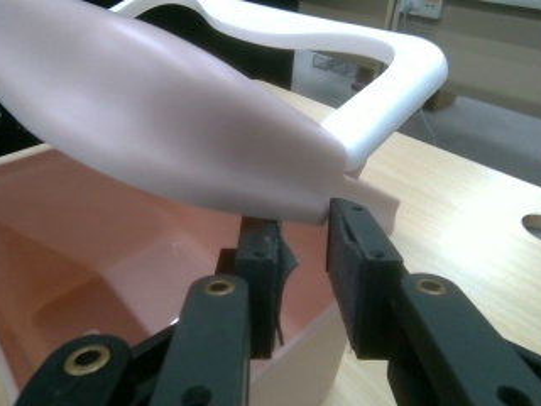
how far away is point (125, 288) from the camera in this shot
Reply in plain English.
Somewhere near 12.1 inches.
Tell me the distance from the viewpoint to point (4, 239). Reply in plain English.
The camera is 9.9 inches from point (4, 239).
How big is the depth gap between point (164, 296) and point (125, 112)? Reply in plain English.
About 9.1 inches further away.
